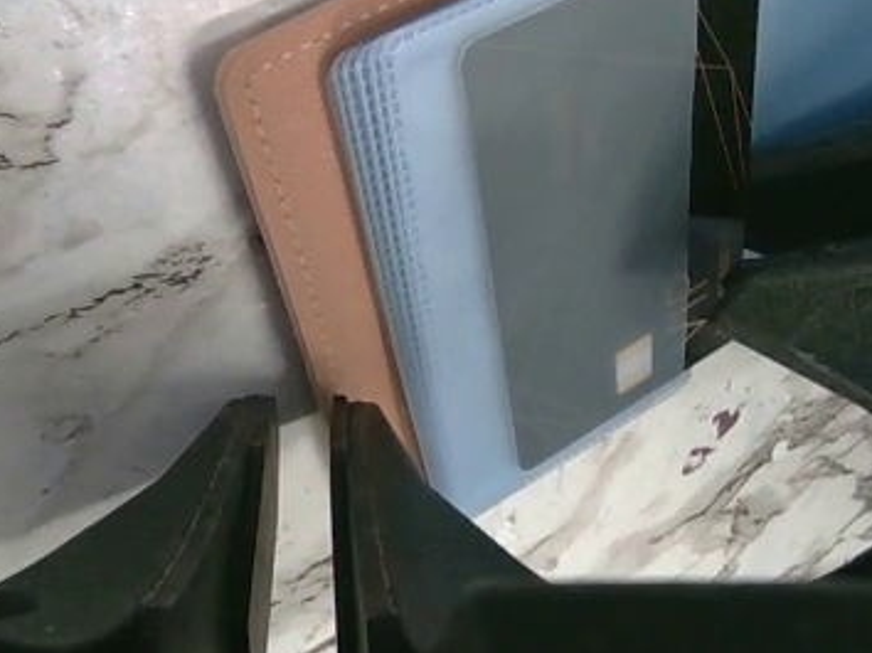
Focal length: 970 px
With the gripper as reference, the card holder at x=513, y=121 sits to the right.
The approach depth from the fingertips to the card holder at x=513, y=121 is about 1 inch.
